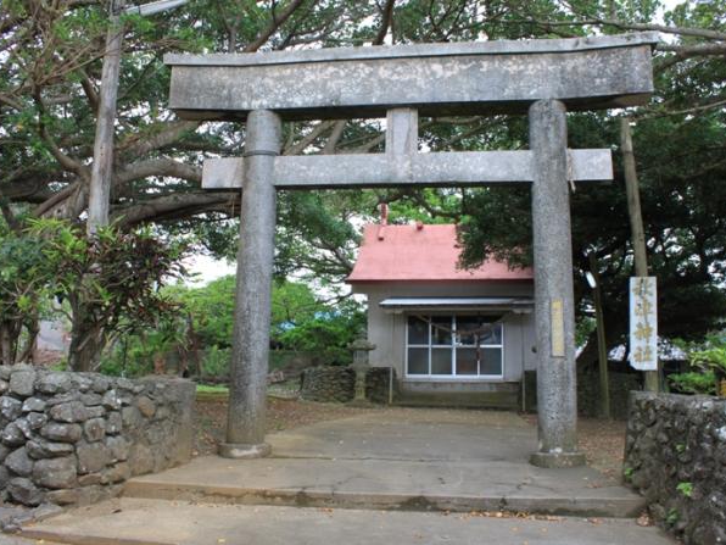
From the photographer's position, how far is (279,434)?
8969 millimetres

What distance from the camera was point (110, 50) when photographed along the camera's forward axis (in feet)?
27.3

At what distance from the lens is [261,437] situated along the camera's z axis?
24.0ft

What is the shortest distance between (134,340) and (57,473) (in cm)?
1026

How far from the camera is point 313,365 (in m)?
23.1

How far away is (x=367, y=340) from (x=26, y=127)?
11647mm

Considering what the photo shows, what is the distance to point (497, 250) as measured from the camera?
15.5 m

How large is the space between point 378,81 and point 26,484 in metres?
5.47

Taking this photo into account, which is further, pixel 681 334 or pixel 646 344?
pixel 681 334

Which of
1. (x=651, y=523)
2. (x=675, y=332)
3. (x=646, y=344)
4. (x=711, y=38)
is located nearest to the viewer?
(x=651, y=523)

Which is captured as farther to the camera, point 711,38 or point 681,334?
point 681,334

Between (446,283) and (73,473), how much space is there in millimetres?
14281

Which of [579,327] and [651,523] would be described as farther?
[579,327]

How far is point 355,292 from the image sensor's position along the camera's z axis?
65.1ft

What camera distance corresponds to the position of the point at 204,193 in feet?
41.2

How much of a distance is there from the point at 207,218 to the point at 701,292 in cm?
1160

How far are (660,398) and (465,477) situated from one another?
1.97m

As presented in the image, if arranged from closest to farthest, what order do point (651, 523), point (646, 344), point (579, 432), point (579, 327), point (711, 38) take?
point (651, 523) → point (646, 344) → point (711, 38) → point (579, 432) → point (579, 327)

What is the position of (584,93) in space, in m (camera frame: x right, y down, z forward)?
(2.46, -1.99, 7.16)

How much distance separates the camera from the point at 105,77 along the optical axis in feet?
27.7

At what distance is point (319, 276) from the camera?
81.2 ft

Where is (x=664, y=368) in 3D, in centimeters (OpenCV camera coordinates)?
(914, 292, 1946)

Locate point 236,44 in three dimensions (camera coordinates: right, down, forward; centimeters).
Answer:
(-228, -412, 1172)
